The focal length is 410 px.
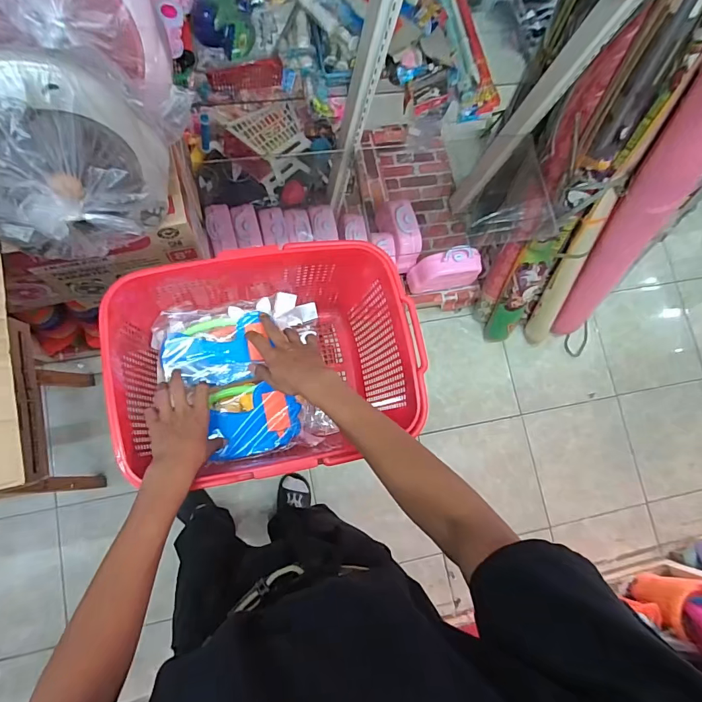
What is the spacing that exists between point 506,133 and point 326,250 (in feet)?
2.940

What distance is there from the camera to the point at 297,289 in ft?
2.515

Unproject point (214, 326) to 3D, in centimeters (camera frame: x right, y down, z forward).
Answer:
(-22.8, -3.8, 66.3)

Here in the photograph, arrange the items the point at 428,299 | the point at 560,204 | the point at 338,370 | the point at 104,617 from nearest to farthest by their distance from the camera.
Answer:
the point at 104,617 < the point at 338,370 < the point at 560,204 < the point at 428,299

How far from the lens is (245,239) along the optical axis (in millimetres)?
1182

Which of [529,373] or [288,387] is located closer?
[288,387]

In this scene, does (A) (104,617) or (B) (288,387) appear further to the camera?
(B) (288,387)

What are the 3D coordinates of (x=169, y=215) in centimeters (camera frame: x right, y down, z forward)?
(-28.8, -21.1, 63.6)

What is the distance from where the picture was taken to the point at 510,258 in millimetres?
1331

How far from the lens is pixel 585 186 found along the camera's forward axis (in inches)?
42.44

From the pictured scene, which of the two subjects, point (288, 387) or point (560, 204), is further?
point (560, 204)

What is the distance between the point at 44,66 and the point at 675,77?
1.083 m

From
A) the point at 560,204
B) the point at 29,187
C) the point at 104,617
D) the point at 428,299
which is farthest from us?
the point at 428,299

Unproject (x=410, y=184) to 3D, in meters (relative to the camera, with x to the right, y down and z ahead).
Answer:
(0.205, -0.590, 1.516)

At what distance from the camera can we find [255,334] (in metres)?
0.597

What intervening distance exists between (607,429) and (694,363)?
17.06 inches

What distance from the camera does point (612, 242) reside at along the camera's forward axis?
1230 millimetres

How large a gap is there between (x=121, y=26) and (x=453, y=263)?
0.989m

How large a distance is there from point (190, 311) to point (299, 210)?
729mm

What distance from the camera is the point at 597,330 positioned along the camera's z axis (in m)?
1.605

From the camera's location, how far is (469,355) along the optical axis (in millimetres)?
1520

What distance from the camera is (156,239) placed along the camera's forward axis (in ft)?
2.162

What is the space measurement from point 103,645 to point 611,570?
1.621 meters
